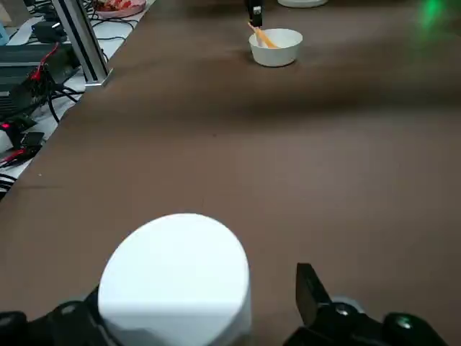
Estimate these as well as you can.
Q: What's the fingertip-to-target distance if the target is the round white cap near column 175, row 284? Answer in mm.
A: 52 millimeters.
